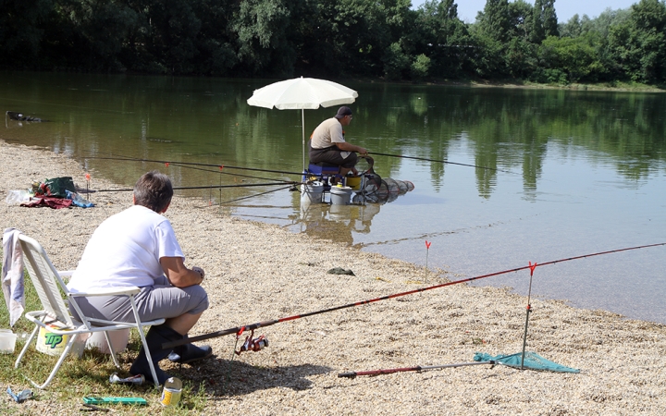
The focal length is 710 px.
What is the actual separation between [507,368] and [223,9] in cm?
5795

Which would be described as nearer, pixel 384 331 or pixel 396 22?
pixel 384 331

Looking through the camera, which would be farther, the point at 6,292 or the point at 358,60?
the point at 358,60

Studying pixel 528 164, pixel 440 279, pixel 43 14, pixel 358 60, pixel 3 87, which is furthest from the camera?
pixel 358 60

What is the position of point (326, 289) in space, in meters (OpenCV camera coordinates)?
(-0.05, 0.73, 6.36)

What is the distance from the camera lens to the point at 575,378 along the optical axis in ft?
14.7

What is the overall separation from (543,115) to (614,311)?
2999 centimetres

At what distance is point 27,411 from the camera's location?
3.50m

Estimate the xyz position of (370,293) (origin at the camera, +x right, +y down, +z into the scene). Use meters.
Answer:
(0.34, 0.77, 6.36)

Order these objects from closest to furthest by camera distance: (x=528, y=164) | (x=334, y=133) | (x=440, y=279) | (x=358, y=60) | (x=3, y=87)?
1. (x=440, y=279)
2. (x=334, y=133)
3. (x=528, y=164)
4. (x=3, y=87)
5. (x=358, y=60)

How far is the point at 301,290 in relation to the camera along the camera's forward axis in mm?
6289

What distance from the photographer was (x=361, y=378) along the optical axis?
4.27 meters

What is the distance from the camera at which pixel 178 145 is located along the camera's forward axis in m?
17.4

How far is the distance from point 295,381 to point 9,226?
497 centimetres

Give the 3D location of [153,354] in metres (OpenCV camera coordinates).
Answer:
(-1.01, 0.82, 3.98)

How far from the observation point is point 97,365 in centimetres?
411

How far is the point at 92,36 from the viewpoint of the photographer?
48188 mm

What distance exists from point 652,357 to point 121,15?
156 feet

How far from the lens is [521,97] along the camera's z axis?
53.7 metres

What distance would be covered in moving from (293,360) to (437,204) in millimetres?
7763

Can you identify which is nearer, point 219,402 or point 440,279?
point 219,402

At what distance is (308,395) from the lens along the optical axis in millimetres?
3992

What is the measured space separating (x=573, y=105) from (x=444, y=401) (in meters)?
44.1
